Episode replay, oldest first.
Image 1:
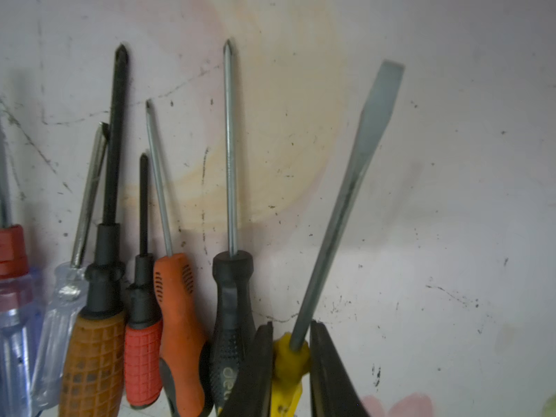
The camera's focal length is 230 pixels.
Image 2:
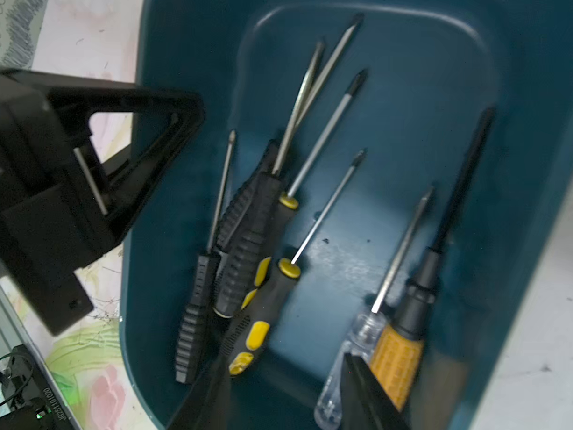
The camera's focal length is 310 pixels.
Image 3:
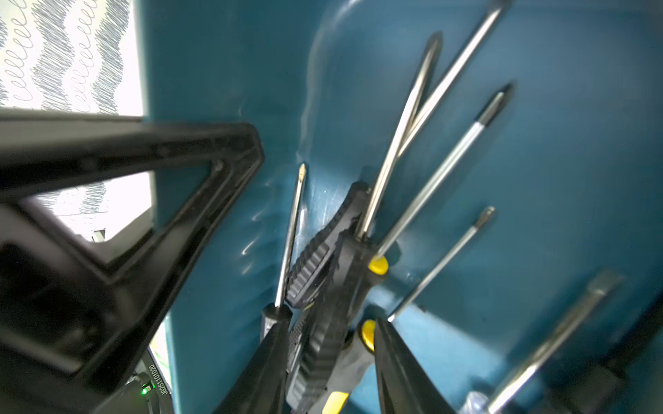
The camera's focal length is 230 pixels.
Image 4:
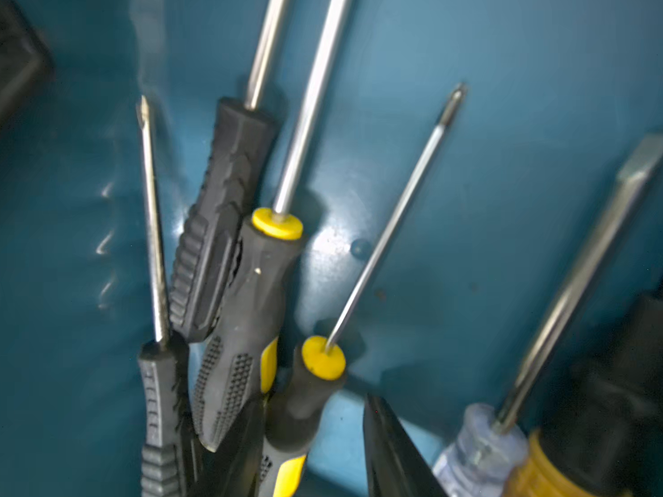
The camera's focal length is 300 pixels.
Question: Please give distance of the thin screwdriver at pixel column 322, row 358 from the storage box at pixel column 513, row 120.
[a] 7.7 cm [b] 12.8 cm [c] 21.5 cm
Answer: [a]

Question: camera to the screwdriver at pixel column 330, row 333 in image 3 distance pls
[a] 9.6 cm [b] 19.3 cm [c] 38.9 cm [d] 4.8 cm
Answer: [a]

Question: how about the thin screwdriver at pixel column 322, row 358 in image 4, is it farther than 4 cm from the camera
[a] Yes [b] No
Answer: [a]

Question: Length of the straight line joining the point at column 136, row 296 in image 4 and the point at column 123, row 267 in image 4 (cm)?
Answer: 1.1 cm

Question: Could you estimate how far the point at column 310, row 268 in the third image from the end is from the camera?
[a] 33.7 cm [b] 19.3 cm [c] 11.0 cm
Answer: [b]

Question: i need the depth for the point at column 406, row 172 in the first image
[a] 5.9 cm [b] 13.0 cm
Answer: [b]

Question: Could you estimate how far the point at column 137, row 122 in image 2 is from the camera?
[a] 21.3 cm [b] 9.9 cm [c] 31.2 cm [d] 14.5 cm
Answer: [d]

